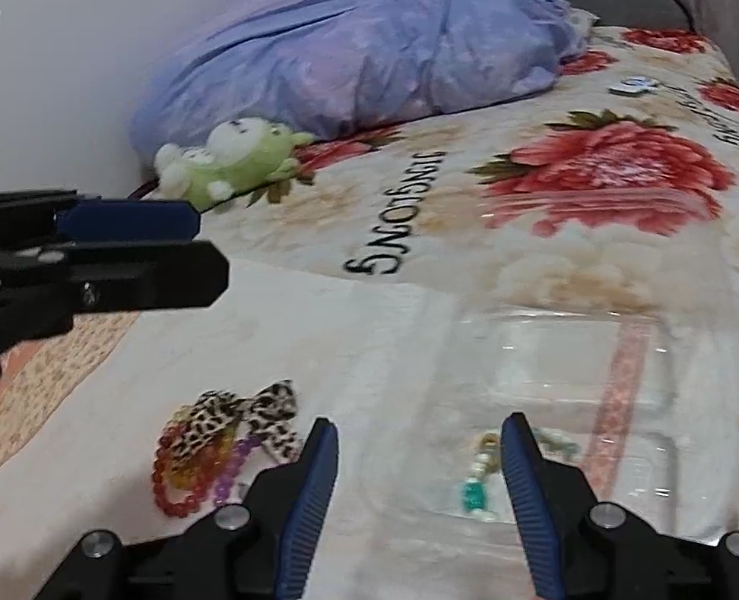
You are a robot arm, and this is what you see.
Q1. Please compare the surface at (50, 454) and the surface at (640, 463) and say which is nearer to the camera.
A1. the surface at (640, 463)

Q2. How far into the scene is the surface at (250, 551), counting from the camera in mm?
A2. approx. 74 millimeters

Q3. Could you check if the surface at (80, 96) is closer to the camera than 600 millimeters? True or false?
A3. false

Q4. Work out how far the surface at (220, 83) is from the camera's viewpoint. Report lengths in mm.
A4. approx. 736 millimeters

